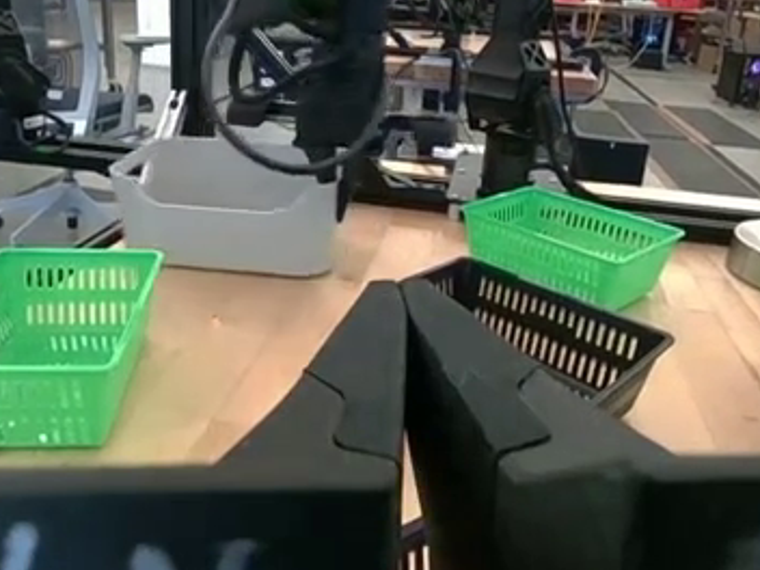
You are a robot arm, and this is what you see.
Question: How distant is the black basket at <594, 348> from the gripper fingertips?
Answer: Around 36.6 cm to the black basket at <594, 348>.

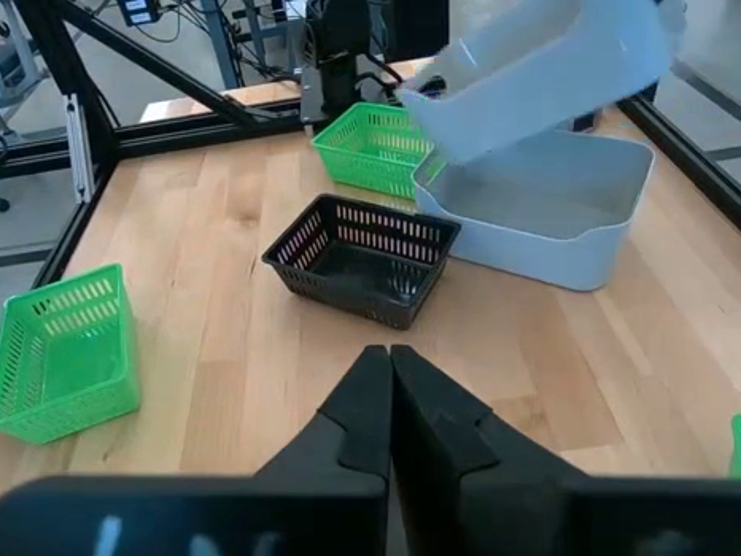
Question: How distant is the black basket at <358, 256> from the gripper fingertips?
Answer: Around 43.3 cm to the black basket at <358, 256>.

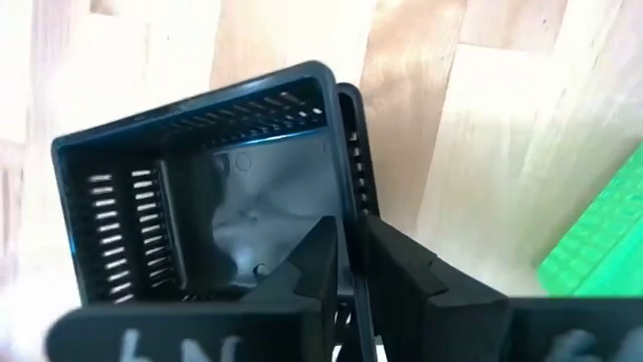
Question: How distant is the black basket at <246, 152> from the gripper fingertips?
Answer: Around 8.7 cm to the black basket at <246, 152>.

